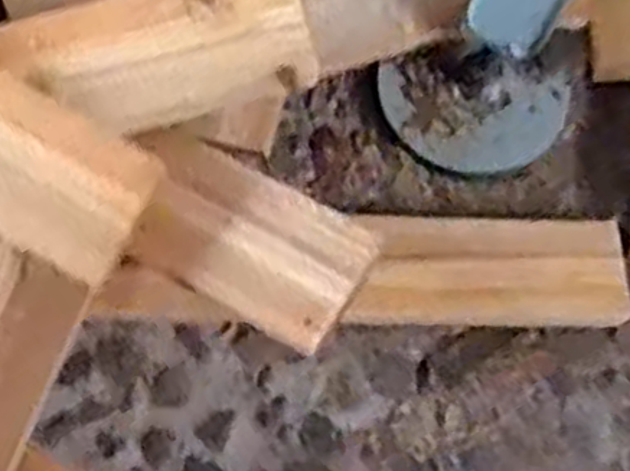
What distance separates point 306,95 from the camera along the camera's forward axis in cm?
60.7

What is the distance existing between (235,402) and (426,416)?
106 millimetres

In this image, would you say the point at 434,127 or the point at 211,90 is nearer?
the point at 211,90

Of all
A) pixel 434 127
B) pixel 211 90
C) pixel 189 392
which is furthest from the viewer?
pixel 434 127

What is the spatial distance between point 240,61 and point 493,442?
9.92 inches

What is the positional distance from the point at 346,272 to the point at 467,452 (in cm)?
16.3

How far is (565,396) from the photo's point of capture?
563 mm

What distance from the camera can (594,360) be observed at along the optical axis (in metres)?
0.570

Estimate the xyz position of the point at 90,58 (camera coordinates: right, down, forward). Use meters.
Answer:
(-0.103, -0.081, 0.449)

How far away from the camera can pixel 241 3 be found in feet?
1.528

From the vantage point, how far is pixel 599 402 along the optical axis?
0.563 metres

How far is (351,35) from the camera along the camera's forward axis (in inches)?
21.42

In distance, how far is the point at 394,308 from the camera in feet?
1.818

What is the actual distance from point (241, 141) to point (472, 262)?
145 millimetres

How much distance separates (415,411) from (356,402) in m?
0.033

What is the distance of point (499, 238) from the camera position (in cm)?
57.2

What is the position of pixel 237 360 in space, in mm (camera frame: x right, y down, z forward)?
(-43, 70, 544)

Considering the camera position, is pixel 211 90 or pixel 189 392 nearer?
pixel 211 90

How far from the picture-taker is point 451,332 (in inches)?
22.34

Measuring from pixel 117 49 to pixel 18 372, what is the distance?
0.164 metres

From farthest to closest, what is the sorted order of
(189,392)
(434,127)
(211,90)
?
(434,127), (189,392), (211,90)

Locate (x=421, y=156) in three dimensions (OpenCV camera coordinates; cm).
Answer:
(6.1, -4.6, 60.4)

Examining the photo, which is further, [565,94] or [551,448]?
[565,94]
